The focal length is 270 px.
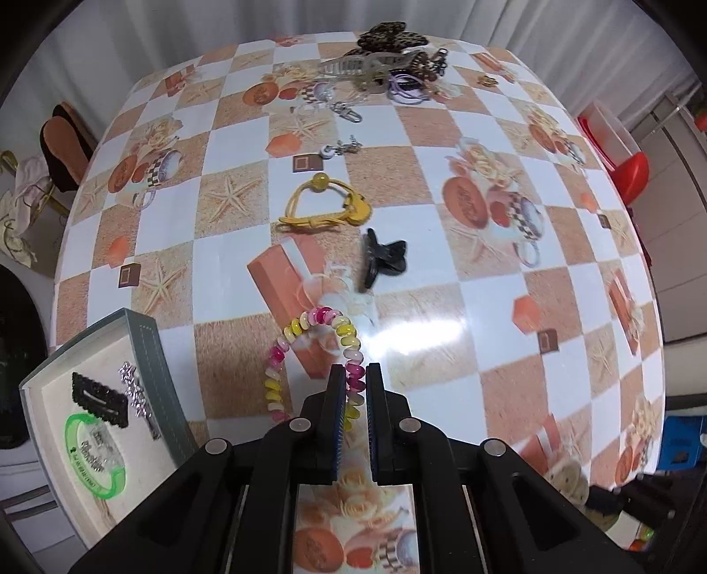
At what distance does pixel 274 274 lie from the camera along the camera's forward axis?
0.18m

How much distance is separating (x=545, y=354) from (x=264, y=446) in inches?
8.27

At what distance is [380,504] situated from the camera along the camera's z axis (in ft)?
0.48

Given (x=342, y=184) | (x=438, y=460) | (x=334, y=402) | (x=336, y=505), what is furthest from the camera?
(x=342, y=184)

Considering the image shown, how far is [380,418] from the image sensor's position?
0.09 m

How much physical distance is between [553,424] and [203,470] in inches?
9.43

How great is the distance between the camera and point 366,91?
230mm

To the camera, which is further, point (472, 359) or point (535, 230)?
point (535, 230)

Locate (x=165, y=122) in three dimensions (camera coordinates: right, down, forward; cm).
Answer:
(-22.1, -20.8, 20.5)

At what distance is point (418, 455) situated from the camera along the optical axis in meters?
0.07

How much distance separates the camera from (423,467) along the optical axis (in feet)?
0.20

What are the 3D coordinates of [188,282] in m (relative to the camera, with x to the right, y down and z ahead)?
(-0.121, -0.014, 0.170)

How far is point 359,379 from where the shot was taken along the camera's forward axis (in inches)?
5.08

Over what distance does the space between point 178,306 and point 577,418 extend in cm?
34.1

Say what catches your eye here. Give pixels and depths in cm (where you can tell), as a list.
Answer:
- small silver charm (340, 149): 20.5 cm
- black snap hair clip (100, 400)
- patterned checkered counter (464, 265): 18.9 cm
- green plastic bangle (91, 455)
- silvery sparkly pin (135, 391): 14.1 cm
- grey-rimmed white jewelry box (150, 367): 13.3 cm

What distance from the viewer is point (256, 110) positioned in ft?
0.70

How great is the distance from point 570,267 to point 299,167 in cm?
26.1

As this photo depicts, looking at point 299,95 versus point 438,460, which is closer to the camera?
point 438,460
